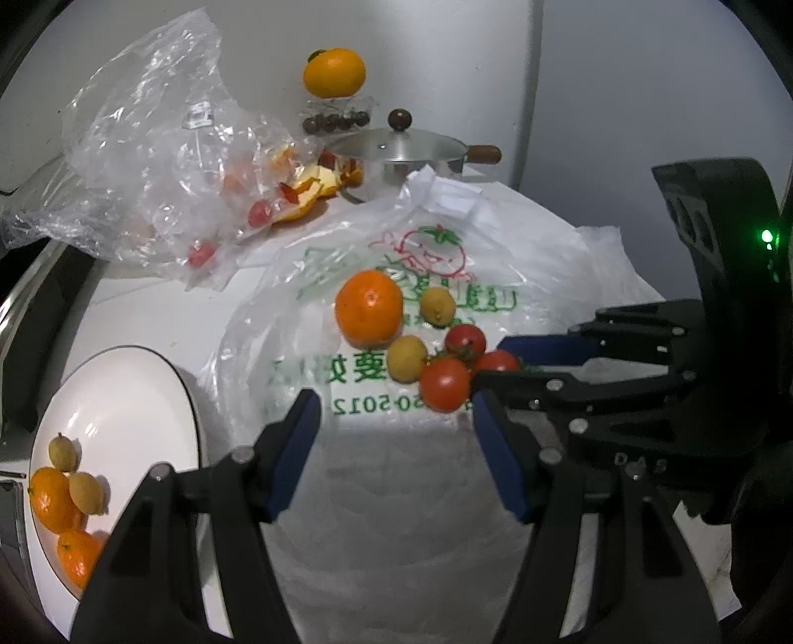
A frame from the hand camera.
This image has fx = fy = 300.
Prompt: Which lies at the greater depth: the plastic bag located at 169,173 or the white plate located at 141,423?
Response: the plastic bag

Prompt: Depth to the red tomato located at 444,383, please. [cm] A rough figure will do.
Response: about 15 cm

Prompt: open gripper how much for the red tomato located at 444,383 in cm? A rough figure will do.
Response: about 3 cm

